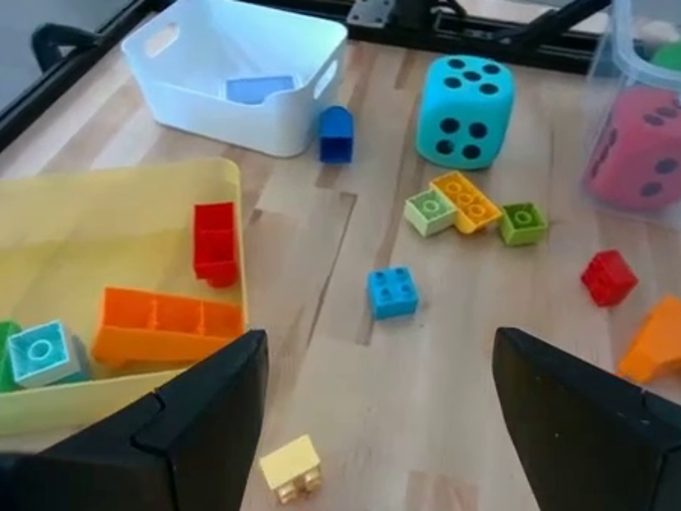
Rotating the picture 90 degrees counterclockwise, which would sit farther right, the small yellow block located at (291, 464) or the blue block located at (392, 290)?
the small yellow block
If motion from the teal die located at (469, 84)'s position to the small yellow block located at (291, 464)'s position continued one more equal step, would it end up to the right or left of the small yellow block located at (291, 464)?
left
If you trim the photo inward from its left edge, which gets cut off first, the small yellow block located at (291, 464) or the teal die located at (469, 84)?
the small yellow block
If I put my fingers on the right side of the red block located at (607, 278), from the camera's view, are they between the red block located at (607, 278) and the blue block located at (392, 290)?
no
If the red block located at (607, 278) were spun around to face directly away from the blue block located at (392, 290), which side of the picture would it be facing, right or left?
right
